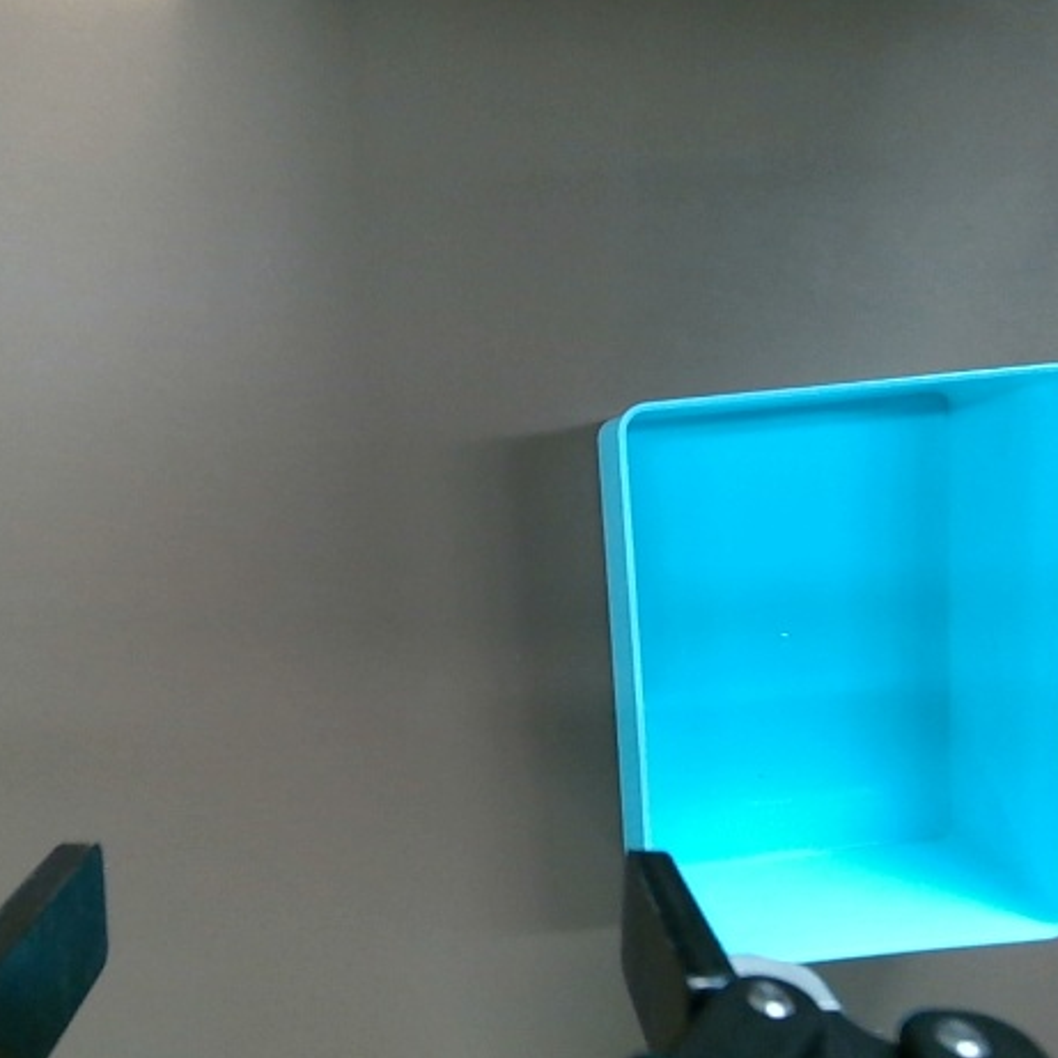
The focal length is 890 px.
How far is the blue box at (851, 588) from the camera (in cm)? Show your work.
True span ~ 32.5 cm
Edges: (839, 387), (875, 953)
Apparent span = sqrt((875 - 839)**2 + (953 - 387)**2) = 567 px
Depth = focal length * true span / apparent span = 890 * 32.5 / 567 = 51.0 cm
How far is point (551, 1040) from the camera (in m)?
0.603
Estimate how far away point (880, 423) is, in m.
0.549
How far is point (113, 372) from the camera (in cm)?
53.7
